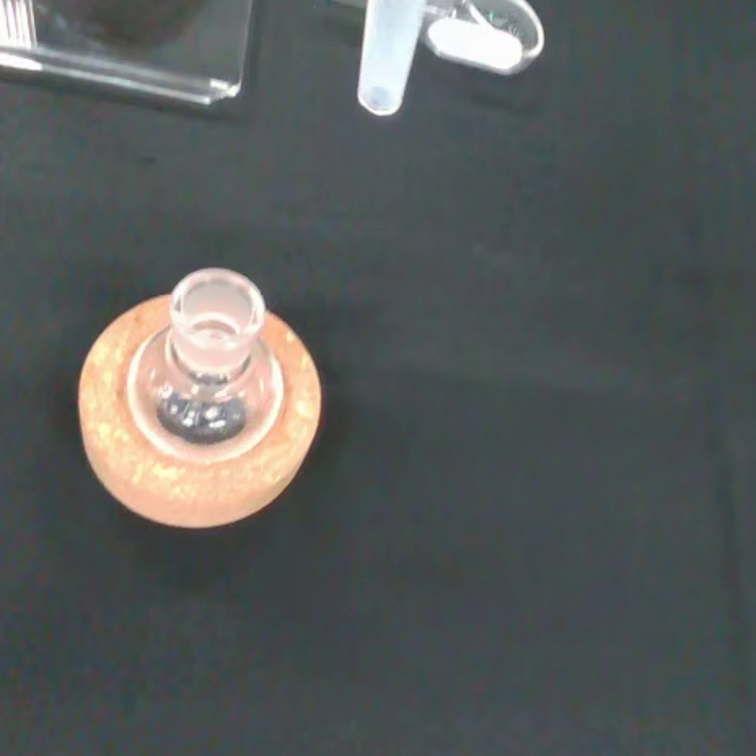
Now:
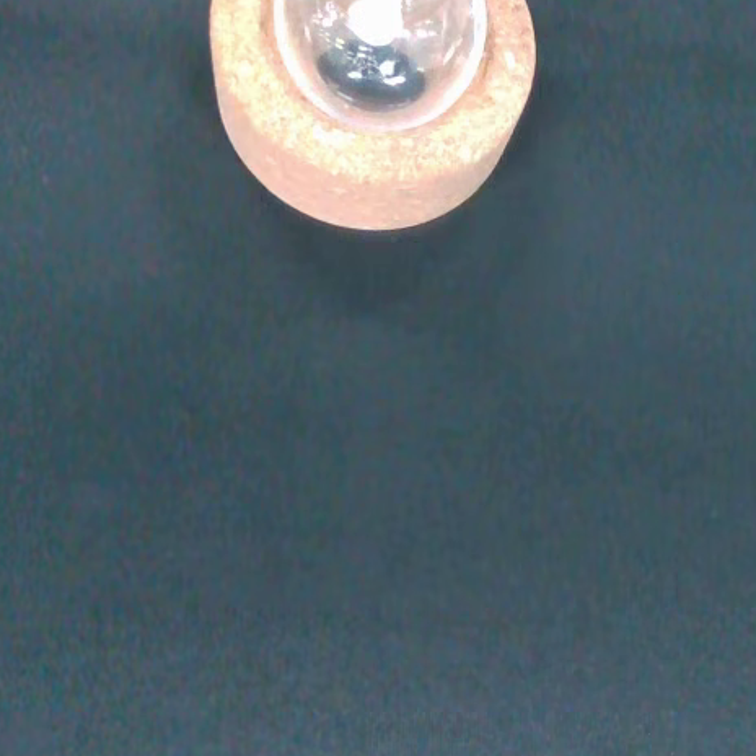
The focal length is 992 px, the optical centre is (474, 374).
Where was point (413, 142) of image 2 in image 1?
[229, 472]
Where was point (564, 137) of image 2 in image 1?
[349, 447]
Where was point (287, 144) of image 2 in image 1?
[135, 480]
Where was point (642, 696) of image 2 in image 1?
out of view
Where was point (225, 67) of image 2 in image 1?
[90, 427]
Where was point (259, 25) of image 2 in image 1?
[116, 394]
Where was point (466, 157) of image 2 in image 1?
[269, 480]
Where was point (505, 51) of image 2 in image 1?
[298, 402]
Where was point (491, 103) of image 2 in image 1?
[287, 440]
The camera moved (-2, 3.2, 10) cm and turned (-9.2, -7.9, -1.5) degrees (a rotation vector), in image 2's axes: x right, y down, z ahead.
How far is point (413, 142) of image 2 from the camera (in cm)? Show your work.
Match in image 1: (229, 472)
Lens distortion: small
Without the rotation = (229, 472) rotated by (9.2, 7.9, 1.5) degrees = (371, 307)
Parallax in y = 307 - 142 = 165 px
Pixels from centre = 307 - 374 = -67 px
Depth = (focal length * move down - pixels from centre * move ahead) / parallax = (992 * 3.2 - (-67) * 10) / 165 = (3174.4 - (-670)) / 165 = 3844.4 / 165 = 23.3 cm
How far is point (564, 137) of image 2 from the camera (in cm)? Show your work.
Match in image 1: (349, 447)
Lens distortion: small
Without the rotation = (349, 447) rotated by (9.2, 7.9, 1.5) degrees = (487, 286)
Parallax in y = 286 - 137 = 149 px
Pixels from centre = 286 - 374 = -88 px
Depth = (focal length * move down - pixels from centre * move ahead) / parallax = (992 * 3.2 - (-88) * 10) / 149 = (3174.4 - (-880)) / 149 = 4054.4 / 149 = 27.2 cm
